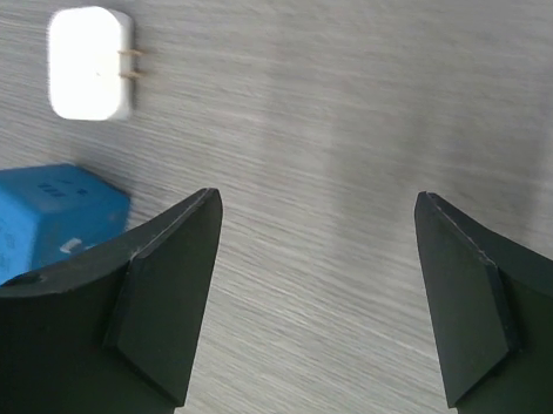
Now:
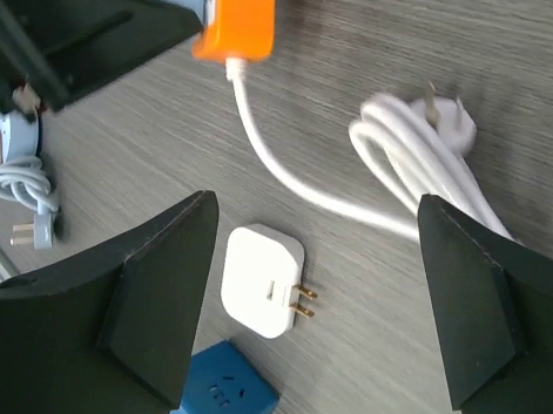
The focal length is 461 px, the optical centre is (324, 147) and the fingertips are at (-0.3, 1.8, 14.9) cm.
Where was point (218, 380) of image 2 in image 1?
[52, 182]
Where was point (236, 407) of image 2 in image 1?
[74, 199]
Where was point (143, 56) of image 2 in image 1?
out of view
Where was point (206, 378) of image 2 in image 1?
[36, 180]
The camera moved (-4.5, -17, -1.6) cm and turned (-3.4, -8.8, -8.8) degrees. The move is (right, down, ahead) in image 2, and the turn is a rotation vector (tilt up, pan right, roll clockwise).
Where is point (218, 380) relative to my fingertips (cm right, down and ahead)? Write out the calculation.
Same point in image 1: (52, 182)
Lens distortion: small
Without the rotation = (52, 182) rotated by (3.4, 8.8, 8.8) degrees = (140, 119)
Shift in y = 119 - 380 = -261 px
Pixels from centre = 119 - 147 = -28 px
Depth = (focal length * move down - pixels from centre * move ahead) / shift = (461 * (-17) - (-28) * (-1.6)) / (-261) = (-7837 - 44.8) / (-261) = -7881.8 / (-261) = 30.2 cm
Right of the camera ~ -7.0 cm
Down from the camera ~ 15.5 cm
Offset = (right, down, depth) - fingertips = (-7.0, 15.5, 30.2) - (-0.3, 1.8, 14.9) = (-6.7, 13.7, 15.3) cm
Between the fingers? no
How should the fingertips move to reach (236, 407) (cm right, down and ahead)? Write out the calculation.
Same point in image 1: (74, 199)
Lens distortion: small
Without the rotation = (74, 199) rotated by (3.4, 8.8, 8.8) degrees = (157, 138)
Shift in y = 138 - 407 = -269 px
Pixels from centre = 138 - 147 = -9 px
Depth = (focal length * move down - pixels from centre * move ahead) / shift = (461 * (-17) - (-9) * (-1.6)) / (-269) = (-7837 - 14.4) / (-269) = -7851.4 / (-269) = 29.2 cm
Right of the camera ~ -5.6 cm
Down from the camera ~ 16.7 cm
Offset = (right, down, depth) - fingertips = (-5.6, 16.7, 29.2) - (-0.3, 1.8, 14.9) = (-5.3, 14.9, 14.3) cm
Between the fingers? no
